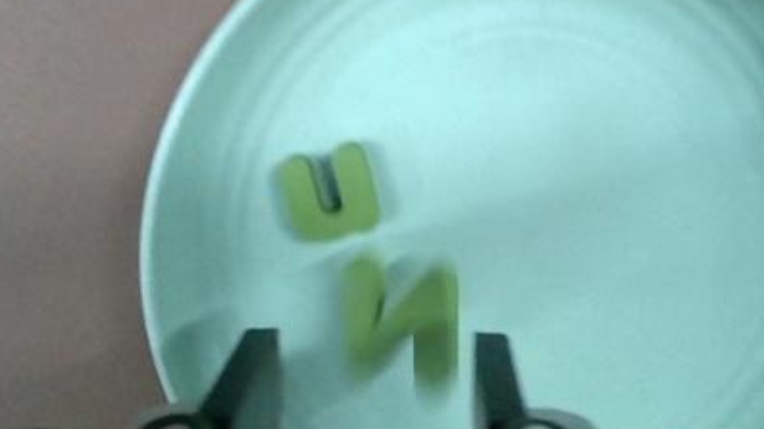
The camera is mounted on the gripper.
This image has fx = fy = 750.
Along the approach axis only, how far from the fingertips to the green plate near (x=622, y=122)?

~47 millimeters

Calculate the gripper-frame translation, excluding approach, that aligns the gripper with the green plate.

Right by 66 millimeters, up by 56 millimeters

